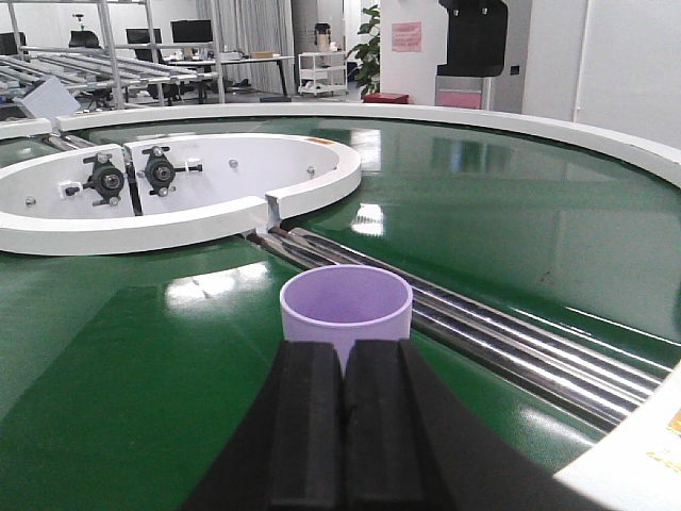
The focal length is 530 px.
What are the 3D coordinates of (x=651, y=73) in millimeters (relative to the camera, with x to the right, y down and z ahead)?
(1699, -891, 2876)

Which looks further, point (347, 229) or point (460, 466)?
point (347, 229)

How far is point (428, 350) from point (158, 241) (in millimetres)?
359

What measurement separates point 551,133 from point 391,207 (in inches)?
22.86

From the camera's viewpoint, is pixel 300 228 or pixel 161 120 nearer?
pixel 300 228

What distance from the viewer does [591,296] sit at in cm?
49.3

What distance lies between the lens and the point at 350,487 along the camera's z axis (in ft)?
0.222

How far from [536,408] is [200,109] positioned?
4.862 feet

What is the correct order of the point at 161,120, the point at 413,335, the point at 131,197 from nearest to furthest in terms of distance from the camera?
1. the point at 413,335
2. the point at 131,197
3. the point at 161,120

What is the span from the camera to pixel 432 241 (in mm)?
638

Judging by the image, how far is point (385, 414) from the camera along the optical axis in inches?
3.41

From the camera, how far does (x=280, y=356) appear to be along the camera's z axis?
11.3 cm

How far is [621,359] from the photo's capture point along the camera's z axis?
1.312 feet

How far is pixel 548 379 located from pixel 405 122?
1146 millimetres

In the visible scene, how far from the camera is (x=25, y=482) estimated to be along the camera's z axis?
1.016 feet

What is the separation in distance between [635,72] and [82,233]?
123.75 inches

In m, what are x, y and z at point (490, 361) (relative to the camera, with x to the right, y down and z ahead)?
(0.116, 0.095, 0.405)

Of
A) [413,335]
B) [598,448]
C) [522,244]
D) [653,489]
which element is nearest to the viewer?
[653,489]

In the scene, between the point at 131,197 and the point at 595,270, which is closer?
the point at 595,270

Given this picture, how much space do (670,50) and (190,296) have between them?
123.36 inches

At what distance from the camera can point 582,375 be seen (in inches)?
15.15

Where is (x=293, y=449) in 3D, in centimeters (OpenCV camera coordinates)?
(-0.7, 3.3, 8.1)

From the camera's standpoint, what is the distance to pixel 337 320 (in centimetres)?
34.4
